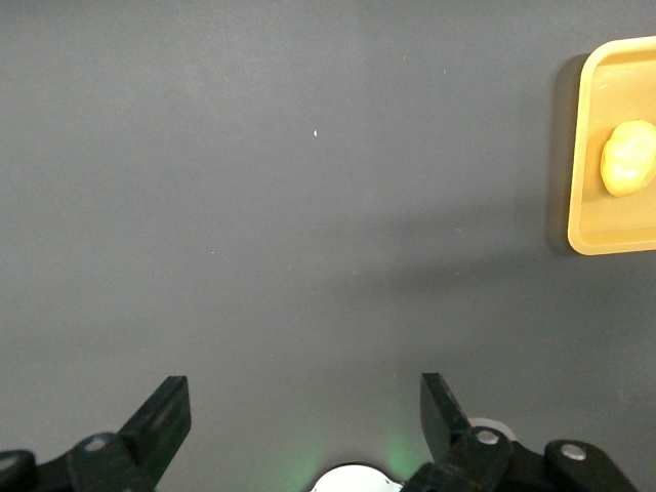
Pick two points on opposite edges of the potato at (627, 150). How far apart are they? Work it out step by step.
True size ≈ 9.0 cm
Endpoints: (627, 121), (627, 195)
Size in pixels = 195 - 121 = 74 px
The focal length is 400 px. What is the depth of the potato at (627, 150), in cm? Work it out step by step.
Depth = focal length × true size / size in pixels = 400 × 9.0 / 74 = 48.6 cm
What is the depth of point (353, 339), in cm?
60.5
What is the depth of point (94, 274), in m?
0.57
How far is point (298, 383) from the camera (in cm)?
62.9
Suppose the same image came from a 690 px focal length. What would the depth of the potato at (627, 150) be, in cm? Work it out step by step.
Depth = focal length × true size / size in pixels = 690 × 9.0 / 74 = 83.9 cm
